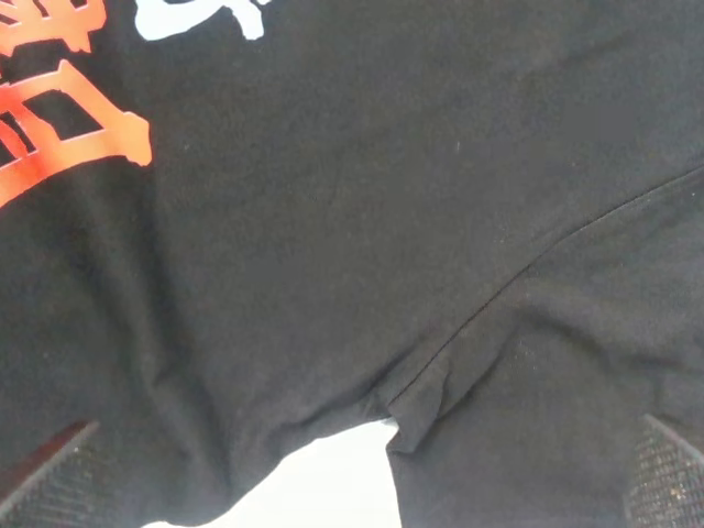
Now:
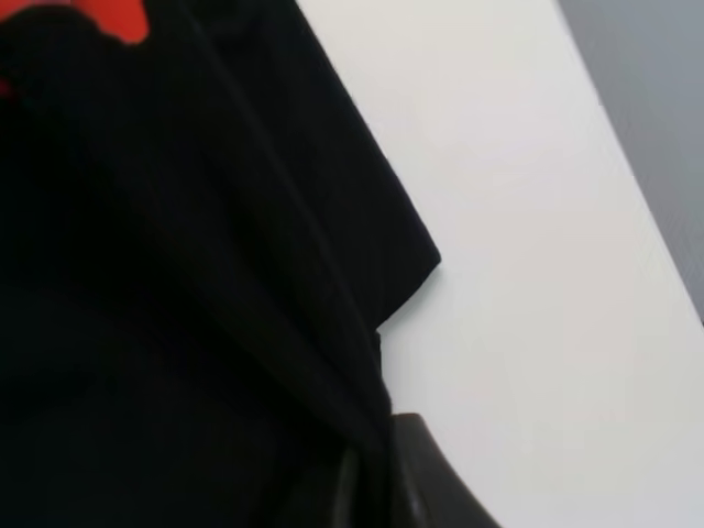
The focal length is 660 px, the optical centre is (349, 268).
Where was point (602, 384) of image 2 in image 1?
out of view
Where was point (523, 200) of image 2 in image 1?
out of view
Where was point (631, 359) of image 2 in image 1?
out of view
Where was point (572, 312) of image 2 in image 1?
out of view
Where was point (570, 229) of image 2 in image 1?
out of view
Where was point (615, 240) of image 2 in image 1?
out of view
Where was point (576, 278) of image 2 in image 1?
out of view
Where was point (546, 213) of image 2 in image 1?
out of view
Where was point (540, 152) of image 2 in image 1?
out of view
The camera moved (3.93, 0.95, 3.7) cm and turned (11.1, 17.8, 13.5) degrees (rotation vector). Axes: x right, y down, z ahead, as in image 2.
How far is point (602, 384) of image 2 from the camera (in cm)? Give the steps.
Match in image 1: out of view, so can't triangulate
Depth ~ 26.3 cm
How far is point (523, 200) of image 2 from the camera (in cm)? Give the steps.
Match in image 1: out of view, so can't triangulate
Depth ~ 24.7 cm
